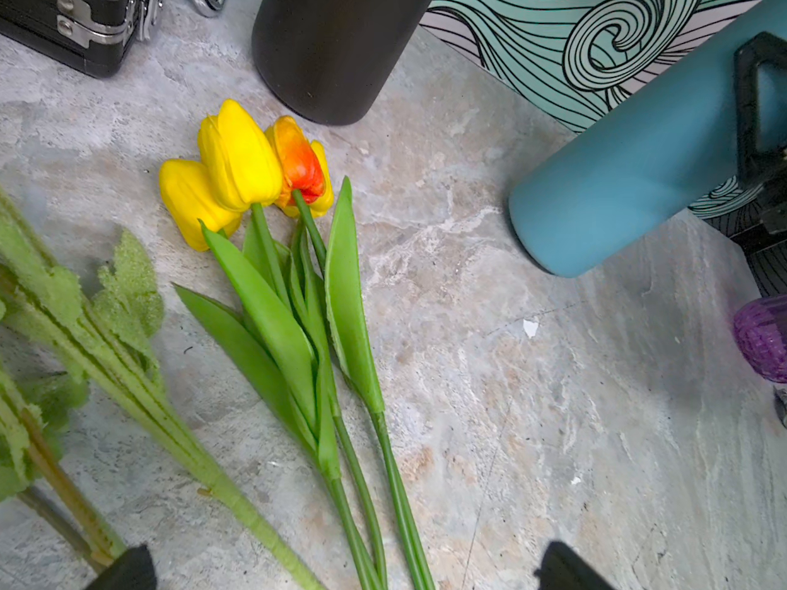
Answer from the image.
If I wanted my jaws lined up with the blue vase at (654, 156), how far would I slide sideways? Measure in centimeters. Roughly 21.5 centimeters right.
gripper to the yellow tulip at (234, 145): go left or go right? Confirmed: left.
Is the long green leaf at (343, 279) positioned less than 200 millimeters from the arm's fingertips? yes
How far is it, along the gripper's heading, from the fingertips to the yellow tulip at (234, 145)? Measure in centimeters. 14.4 centimeters forward.
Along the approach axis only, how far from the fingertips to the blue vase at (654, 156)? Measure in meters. About 0.249 meters along the axis.
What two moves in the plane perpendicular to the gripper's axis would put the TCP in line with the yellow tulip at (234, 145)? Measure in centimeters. Move the gripper 5.1 centimeters left and 6.6 centimeters up.
